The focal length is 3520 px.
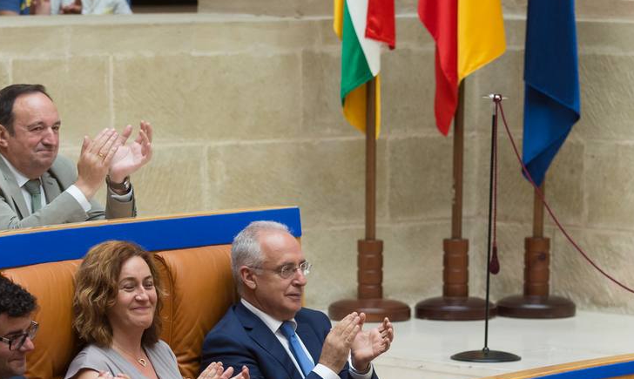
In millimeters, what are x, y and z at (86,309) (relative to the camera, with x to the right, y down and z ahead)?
(-604, 315, 9226)

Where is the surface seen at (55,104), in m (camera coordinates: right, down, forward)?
(-1.02, -0.33, 13.65)

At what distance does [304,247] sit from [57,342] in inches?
239

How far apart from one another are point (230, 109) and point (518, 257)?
1.78 metres

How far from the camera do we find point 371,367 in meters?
9.77

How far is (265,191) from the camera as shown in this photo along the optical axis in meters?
15.1

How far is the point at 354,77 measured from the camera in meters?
14.4

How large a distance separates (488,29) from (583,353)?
156cm

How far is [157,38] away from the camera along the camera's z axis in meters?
14.4

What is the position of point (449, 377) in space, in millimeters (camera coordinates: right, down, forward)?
(498, 706, 13206)

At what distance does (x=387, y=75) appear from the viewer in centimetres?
1556

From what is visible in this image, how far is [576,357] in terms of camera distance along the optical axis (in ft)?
44.5

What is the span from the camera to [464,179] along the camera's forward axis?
52.9 feet

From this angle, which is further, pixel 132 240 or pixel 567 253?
pixel 567 253

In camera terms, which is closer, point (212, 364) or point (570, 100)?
point (212, 364)

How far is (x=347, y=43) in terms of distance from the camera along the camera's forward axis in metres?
14.4

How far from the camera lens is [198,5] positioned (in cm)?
1630

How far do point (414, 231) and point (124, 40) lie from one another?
2.32 metres

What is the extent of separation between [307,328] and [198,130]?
4.50m

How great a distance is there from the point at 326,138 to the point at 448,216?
1.06m
